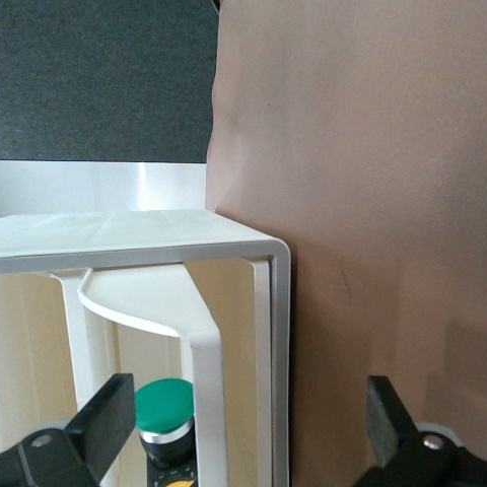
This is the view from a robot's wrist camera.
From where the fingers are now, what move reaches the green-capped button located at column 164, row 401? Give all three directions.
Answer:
Left: 5.2 centimeters; down: 2.9 centimeters; forward: 5.3 centimeters
